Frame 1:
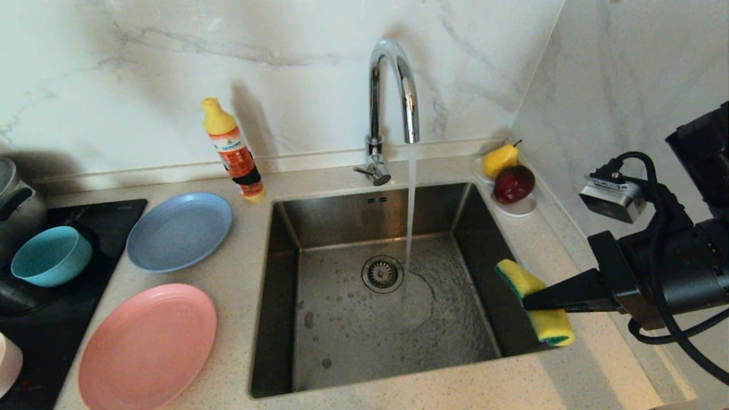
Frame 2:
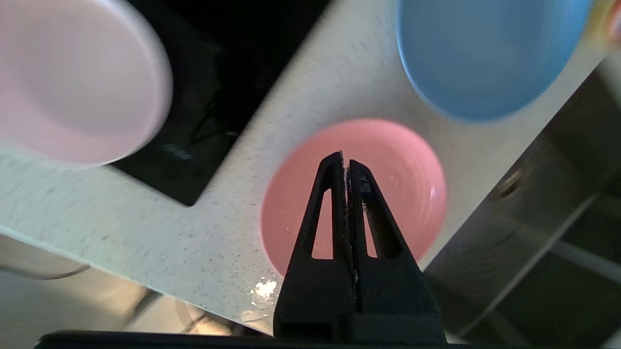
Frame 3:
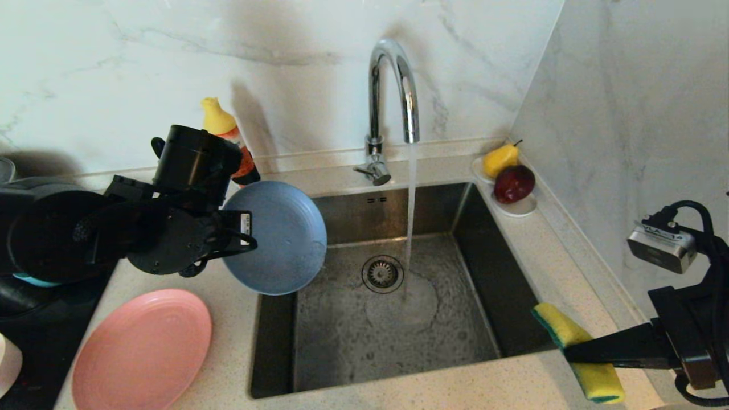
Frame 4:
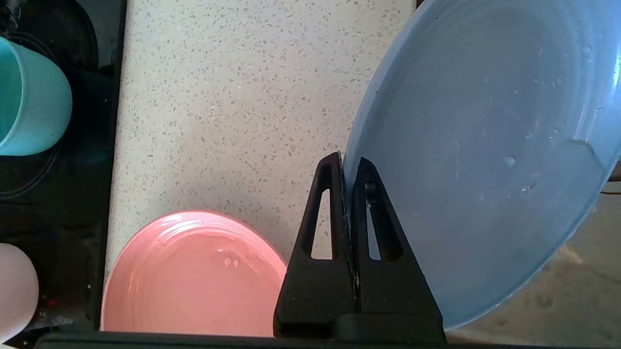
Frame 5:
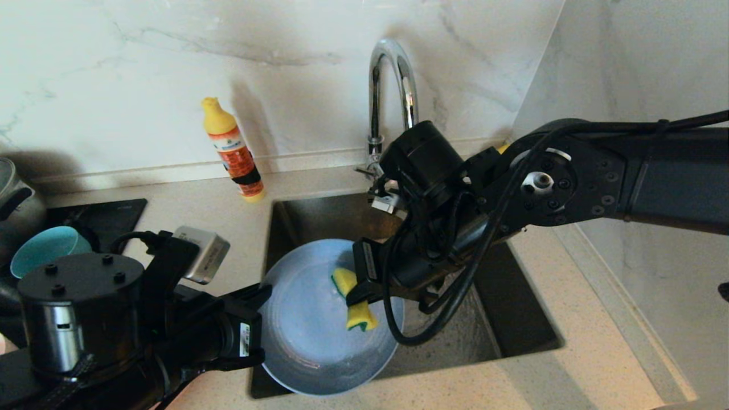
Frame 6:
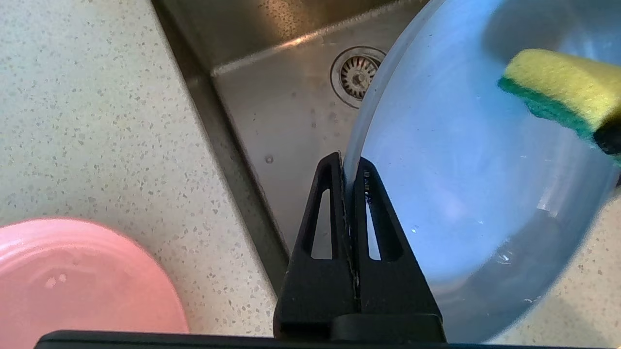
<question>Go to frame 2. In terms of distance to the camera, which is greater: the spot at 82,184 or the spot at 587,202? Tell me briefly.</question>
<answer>The spot at 587,202, it's more distant.</answer>
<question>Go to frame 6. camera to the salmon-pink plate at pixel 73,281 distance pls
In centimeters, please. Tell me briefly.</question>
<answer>I'd say 23.1 centimeters.</answer>
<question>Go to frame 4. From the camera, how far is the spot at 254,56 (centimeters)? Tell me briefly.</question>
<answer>I'd estimate 28.3 centimeters.</answer>
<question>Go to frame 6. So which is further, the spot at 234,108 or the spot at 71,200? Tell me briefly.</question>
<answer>The spot at 234,108, I'd say.</answer>
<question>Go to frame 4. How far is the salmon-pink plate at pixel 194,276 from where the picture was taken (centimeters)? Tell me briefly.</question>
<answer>About 29.4 centimeters.</answer>
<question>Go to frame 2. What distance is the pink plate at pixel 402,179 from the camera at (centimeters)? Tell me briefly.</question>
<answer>34.7 centimeters from the camera.</answer>
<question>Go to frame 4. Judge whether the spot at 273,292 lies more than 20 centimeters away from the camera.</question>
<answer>Yes.</answer>
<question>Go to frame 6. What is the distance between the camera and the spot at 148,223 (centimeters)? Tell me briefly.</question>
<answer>It's about 24.7 centimeters away.</answer>
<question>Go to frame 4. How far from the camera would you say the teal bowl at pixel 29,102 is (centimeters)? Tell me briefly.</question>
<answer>Looks like 28.7 centimeters.</answer>
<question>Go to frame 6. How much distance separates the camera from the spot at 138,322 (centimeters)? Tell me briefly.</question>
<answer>It's 23.3 centimeters away.</answer>
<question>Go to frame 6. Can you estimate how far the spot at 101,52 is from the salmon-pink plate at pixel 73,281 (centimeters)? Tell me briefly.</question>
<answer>19.4 centimeters or so.</answer>
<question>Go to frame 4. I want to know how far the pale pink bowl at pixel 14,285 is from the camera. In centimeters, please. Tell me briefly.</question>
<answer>Somewhere near 31.4 centimeters.</answer>
